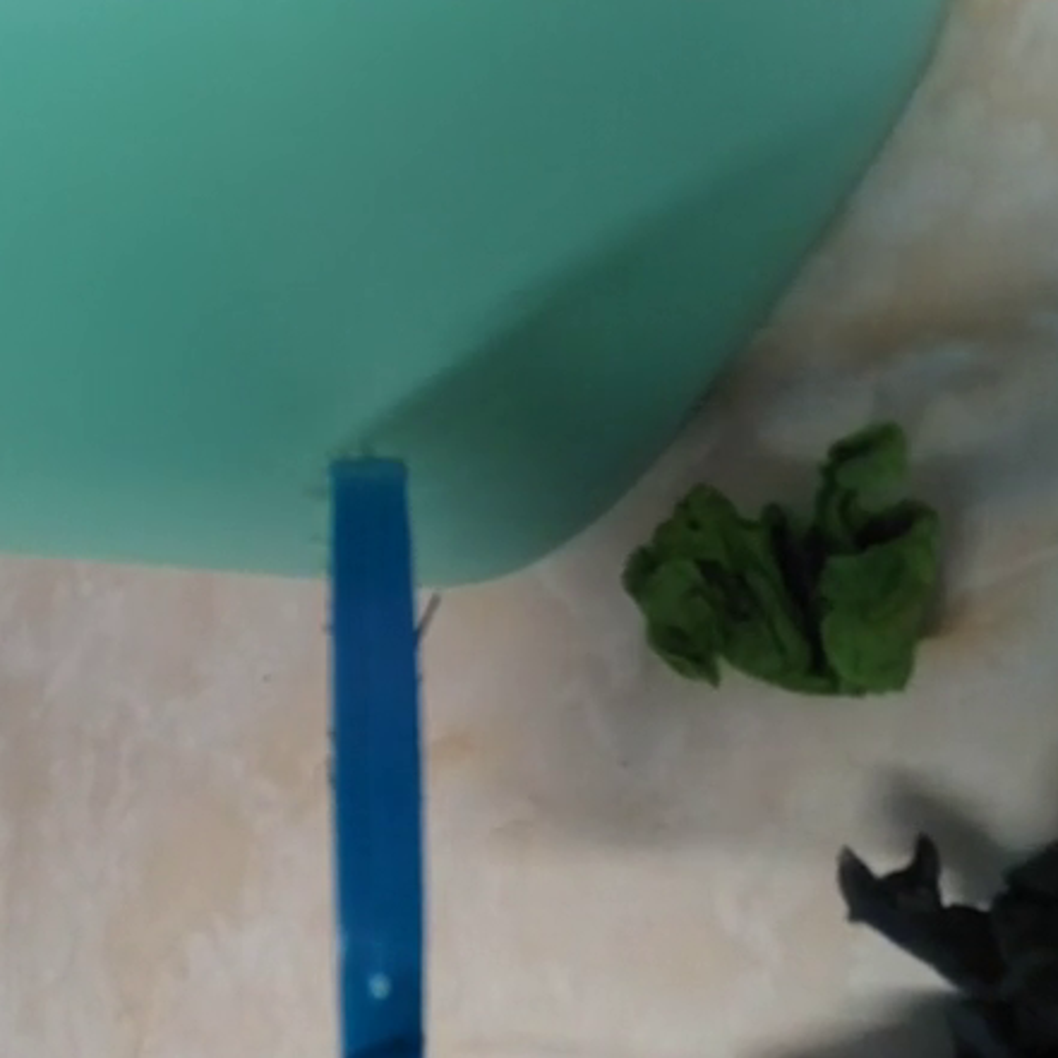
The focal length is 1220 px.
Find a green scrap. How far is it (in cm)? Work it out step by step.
Position in the image: (819, 605)
Opposite edges: (648, 640), (938, 539)
Size in the image = √((938 − 648)² + (640 − 539)²) = 307 px
Real size ≈ 4.9 cm
Distance from the camera = focal length × real size ÷ size in the image = 1220 × 4.9 ÷ 307 = 19.5 cm
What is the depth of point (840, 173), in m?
0.195
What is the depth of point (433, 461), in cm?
19.0
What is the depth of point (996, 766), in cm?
17.5
